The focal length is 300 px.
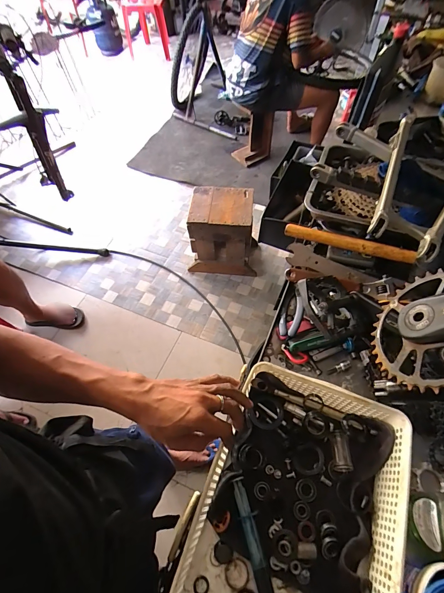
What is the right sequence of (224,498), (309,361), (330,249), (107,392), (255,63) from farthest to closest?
1. (255,63)
2. (330,249)
3. (309,361)
4. (224,498)
5. (107,392)

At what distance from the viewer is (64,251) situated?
1786 mm

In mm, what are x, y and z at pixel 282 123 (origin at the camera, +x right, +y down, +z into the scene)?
(447, -1280, 2210)

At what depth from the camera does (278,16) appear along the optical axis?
4.727ft

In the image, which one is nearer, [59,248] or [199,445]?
[199,445]

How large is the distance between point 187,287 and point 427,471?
136.8 centimetres

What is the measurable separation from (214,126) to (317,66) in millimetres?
843

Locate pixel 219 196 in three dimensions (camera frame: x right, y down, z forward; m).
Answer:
(-0.013, -0.480, 1.441)

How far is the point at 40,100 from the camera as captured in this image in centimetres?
196.8

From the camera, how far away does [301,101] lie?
173.5 cm

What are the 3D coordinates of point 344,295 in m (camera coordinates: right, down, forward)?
(0.221, -0.003, 0.530)

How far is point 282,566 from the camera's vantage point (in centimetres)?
39.3

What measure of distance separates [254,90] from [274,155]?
613 millimetres

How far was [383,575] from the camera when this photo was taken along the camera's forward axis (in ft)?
1.175

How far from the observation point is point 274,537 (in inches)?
16.30

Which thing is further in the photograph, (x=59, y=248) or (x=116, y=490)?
(x=59, y=248)

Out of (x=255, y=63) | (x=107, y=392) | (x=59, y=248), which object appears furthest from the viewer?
(x=59, y=248)

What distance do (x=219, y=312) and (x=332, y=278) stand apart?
1065 mm

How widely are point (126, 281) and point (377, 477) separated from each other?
59.81 inches

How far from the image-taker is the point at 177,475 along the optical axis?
1.181 meters

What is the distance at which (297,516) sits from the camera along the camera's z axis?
42.6cm

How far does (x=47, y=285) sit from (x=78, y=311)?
25.1 cm
